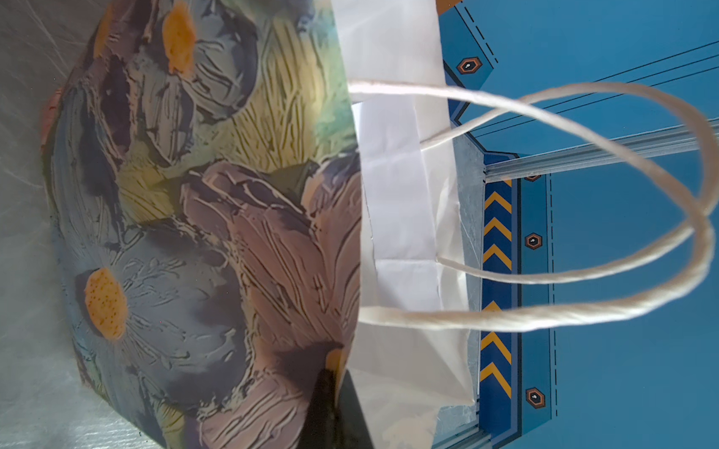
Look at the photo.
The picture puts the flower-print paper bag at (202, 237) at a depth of 4.3 in.
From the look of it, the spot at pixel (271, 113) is 3.0 in from the camera.
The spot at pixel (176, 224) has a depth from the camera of 4.4 in.
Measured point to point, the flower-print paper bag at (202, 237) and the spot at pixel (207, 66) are 2.3 in apart.
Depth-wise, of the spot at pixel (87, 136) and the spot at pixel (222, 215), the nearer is the spot at pixel (222, 215).
